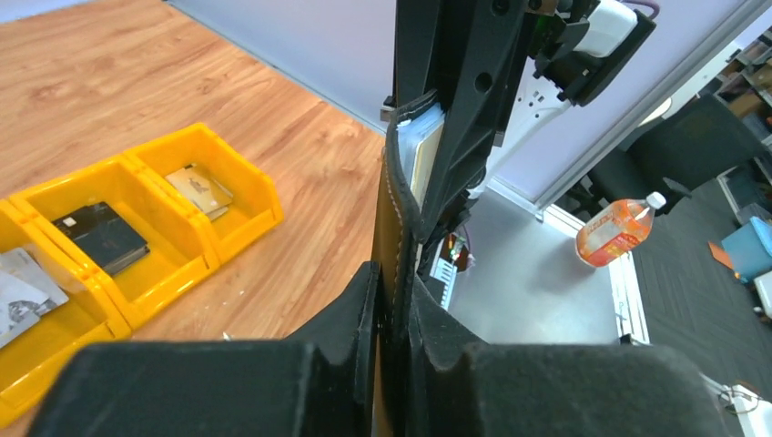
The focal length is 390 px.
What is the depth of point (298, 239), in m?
0.611
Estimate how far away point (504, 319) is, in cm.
69.6
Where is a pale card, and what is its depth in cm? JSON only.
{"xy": [202, 188], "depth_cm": 57.9}
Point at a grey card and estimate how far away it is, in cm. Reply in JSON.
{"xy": [22, 297], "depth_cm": 39.6}
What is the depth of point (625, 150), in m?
2.594
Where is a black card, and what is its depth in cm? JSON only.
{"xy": [100, 237], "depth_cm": 46.2}
